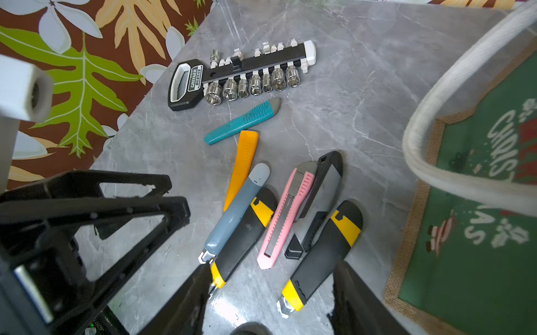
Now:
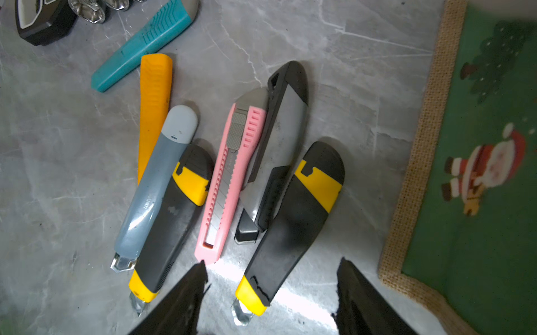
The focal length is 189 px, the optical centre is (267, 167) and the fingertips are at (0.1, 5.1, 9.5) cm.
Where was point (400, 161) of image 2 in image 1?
[400, 222]
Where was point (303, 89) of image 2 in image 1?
[340, 167]
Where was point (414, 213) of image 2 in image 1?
[408, 257]
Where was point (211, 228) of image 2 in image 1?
[270, 243]
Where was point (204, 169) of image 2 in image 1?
[272, 204]
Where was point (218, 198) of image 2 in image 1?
[278, 224]
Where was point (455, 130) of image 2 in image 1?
[434, 208]
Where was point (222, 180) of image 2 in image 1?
[282, 213]
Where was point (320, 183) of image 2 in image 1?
[347, 226]
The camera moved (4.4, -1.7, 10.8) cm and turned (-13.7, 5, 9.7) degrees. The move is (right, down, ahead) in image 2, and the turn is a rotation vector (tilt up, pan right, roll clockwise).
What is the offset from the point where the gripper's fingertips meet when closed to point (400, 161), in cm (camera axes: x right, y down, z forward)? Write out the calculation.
In image 1: (400, 222)
Lens distortion: small
Without the rotation = (400, 222) rotated by (13.7, -5, -9.7) degrees = (377, 154)
Parallax in x = 377 - 400 = -23 px
Pixels from centre = 377 - 267 = 110 px
Depth = (focal length * move right - pixels from centre * move ahead) / parallax = (189 * 4.4 - 110 * 10.8) / (-23) = (831.6 - 1188) / (-23) = -356.4 / (-23) = 15.5 cm
Right of the camera = (x - centre x) * depth / focal length = (400 - 267) * 15.5 / 189 = 10.9 cm
Down from the camera = (y - centre y) * depth / focal length = (161 - 167) * 15.5 / 189 = -0.5 cm
From the fingertips = (right, down, depth) - fingertips = (10.9, -0.5, 15.5) - (0.1, 5.1, 9.5) = (10.8, -5.6, 6.0) cm
Between the fingers? no
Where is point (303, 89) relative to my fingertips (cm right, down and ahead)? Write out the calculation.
In image 1: (340, 167)
Lens distortion: small, but non-square pixels can throw off triangulation
Depth by eye ~ 15.7 cm
Right of the camera ~ 3.0 cm
Down from the camera ~ -6.0 cm
From the fingertips = (right, down, depth) - fingertips = (3.0, -6.0, 15.7) - (0.1, 5.1, 9.5) = (2.9, -11.1, 6.2) cm
Between the fingers? no
